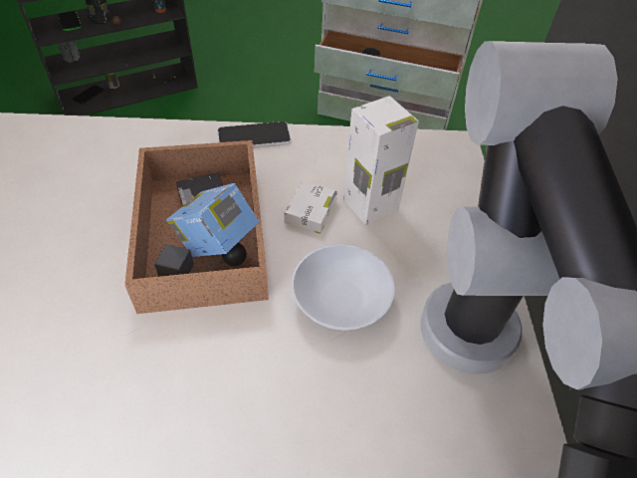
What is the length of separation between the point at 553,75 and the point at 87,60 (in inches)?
94.14

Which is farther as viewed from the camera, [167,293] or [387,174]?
[387,174]

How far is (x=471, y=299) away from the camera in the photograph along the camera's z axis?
0.669 meters

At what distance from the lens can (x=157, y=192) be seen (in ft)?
3.101

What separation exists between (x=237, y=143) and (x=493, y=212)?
50.7 centimetres

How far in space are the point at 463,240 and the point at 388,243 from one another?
275mm

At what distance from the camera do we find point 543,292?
61.4 cm

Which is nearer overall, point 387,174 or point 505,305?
point 505,305

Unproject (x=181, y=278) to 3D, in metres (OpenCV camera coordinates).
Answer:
(-0.196, 0.056, 0.736)

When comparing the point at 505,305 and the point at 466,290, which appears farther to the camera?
the point at 505,305

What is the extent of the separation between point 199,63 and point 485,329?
2.477 meters

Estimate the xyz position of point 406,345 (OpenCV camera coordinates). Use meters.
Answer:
(0.131, 0.158, 0.764)

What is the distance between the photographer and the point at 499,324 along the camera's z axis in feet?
2.274

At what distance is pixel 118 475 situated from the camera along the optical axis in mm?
633

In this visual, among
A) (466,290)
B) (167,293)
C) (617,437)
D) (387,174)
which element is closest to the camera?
(617,437)

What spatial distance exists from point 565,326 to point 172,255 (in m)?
0.557

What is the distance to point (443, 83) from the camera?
2.088 metres

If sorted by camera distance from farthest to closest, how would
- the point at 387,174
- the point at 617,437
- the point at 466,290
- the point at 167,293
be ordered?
the point at 387,174, the point at 167,293, the point at 466,290, the point at 617,437

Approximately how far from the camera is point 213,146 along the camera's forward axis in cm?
92.5

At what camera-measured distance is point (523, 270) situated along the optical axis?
1.921ft

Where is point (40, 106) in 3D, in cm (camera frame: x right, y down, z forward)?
(-133.5, -63.8, 246.8)

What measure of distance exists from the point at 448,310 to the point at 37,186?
2.498 ft

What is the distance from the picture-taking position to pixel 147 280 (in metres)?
0.731
